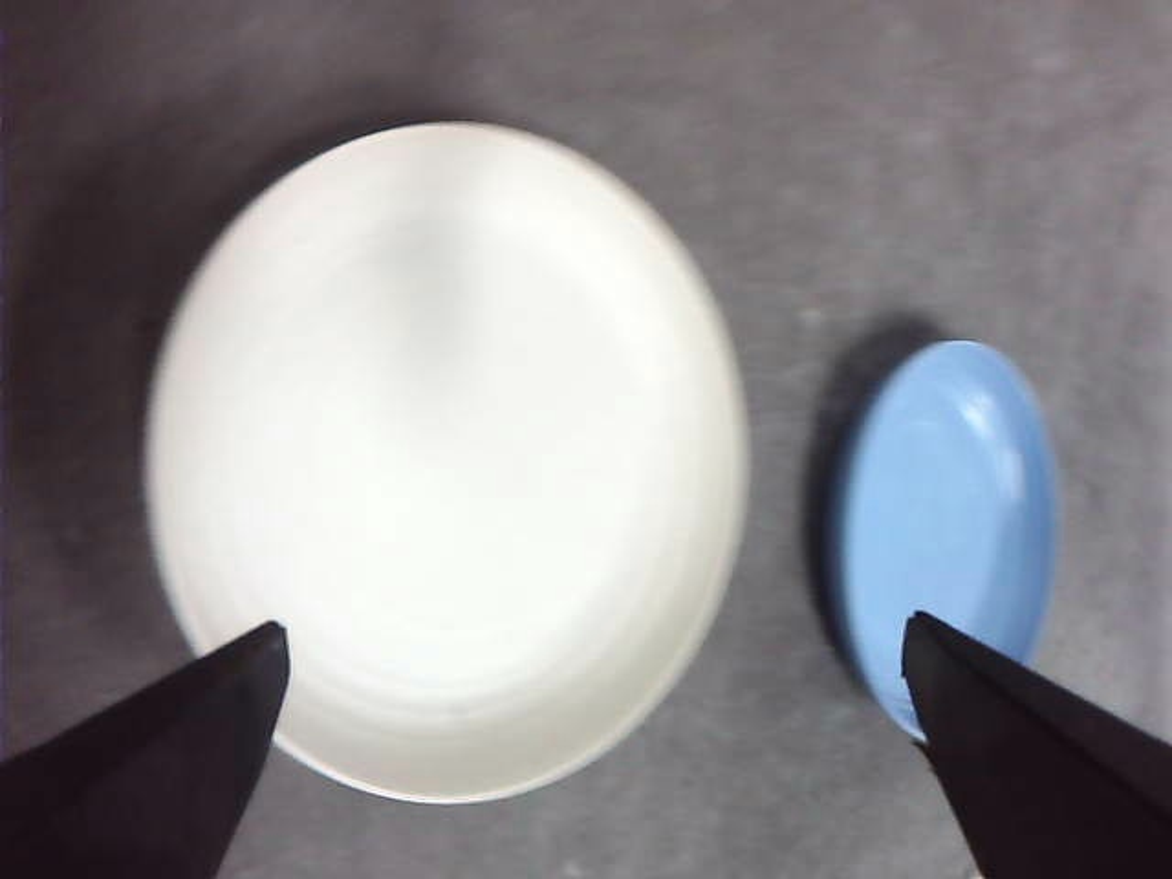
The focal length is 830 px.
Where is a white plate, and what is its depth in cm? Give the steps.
Position in the image: (445, 447)
Opposite edges: (446, 123), (446, 801)
Span in pixels = 801 - 123 = 678 px
True span ≈ 20.2 cm
Distance from the camera = focal length · true span / span in pixels = 830 · 20.2 / 678 = 24.7 cm
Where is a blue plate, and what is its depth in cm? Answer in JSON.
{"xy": [945, 530], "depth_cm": 44.0}
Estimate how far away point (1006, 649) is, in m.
0.46
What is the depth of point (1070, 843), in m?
0.09
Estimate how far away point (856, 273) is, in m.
0.41
